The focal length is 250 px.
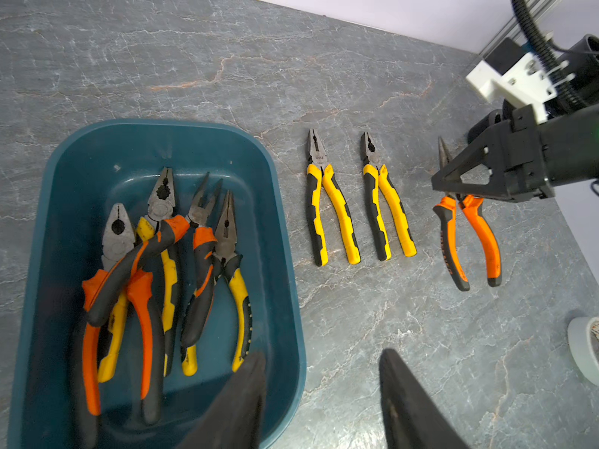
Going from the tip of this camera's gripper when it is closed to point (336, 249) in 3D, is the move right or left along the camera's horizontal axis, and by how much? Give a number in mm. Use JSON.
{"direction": "right", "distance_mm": 39}

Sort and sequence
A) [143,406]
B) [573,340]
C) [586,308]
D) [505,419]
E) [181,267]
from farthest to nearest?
1. [586,308]
2. [573,340]
3. [505,419]
4. [181,267]
5. [143,406]

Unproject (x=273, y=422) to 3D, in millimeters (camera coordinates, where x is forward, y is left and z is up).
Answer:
(180, 18, -130)

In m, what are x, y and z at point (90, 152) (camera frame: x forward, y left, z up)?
(0.221, 0.171, 0.056)

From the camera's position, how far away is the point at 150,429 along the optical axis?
0.677ft

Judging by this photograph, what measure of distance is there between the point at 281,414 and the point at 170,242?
0.511 feet

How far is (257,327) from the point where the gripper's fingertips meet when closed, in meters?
0.166

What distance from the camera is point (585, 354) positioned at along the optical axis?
0.336 m

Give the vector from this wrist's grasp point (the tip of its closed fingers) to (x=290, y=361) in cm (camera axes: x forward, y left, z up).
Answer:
(10.9, 1.4, -5.4)

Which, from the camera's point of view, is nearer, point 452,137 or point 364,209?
point 364,209

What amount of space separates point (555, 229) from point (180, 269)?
62.4cm

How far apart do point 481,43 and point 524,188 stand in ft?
1.966

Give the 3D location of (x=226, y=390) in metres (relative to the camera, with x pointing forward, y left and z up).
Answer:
(0.075, 0.021, -0.045)

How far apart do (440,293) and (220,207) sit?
0.293 metres

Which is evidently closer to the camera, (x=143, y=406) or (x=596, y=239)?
(x=143, y=406)

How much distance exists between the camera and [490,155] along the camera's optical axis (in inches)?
8.31

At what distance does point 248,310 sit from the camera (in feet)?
0.791

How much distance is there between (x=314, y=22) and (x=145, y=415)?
21.40 inches

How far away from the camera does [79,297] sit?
0.207 metres

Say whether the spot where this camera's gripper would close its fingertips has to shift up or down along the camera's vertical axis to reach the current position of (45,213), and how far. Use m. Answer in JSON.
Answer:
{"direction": "up", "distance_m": 0.057}

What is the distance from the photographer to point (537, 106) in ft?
0.646

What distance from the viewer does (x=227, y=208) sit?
269mm

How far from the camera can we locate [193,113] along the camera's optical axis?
1.031 feet

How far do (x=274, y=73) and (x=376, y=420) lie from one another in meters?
0.425

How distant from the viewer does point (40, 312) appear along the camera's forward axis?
0.560 ft

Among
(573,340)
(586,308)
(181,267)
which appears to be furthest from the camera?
(586,308)

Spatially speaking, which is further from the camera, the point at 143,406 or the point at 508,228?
the point at 508,228
